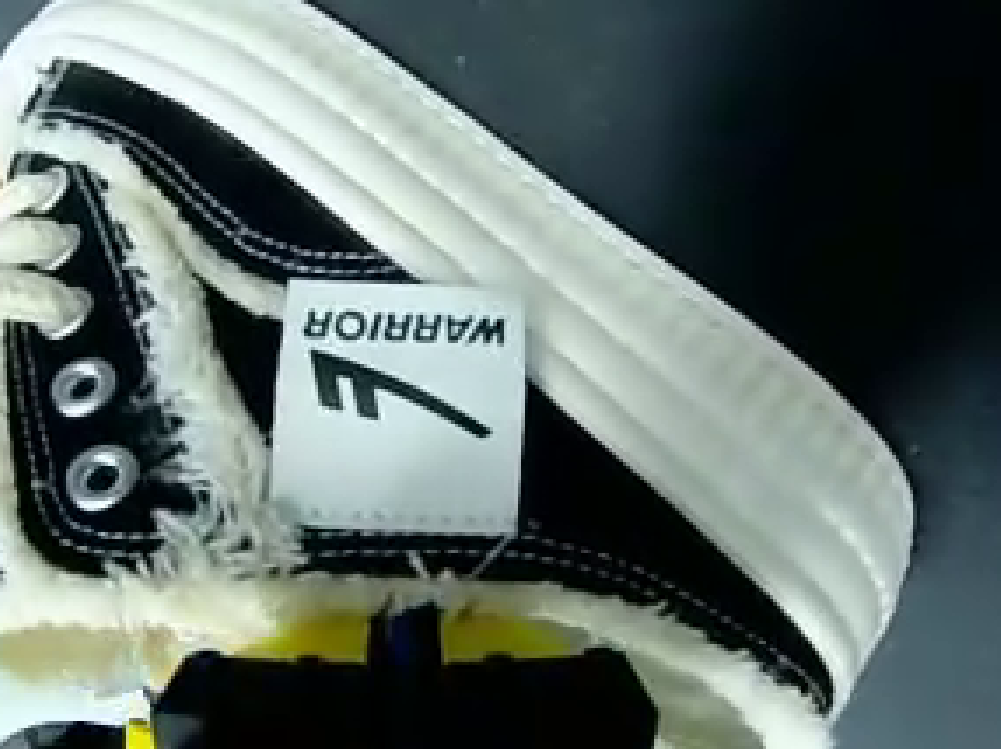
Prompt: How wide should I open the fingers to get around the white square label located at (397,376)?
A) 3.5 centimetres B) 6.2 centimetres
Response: A

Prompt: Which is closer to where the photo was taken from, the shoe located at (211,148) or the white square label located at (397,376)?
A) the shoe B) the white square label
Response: B

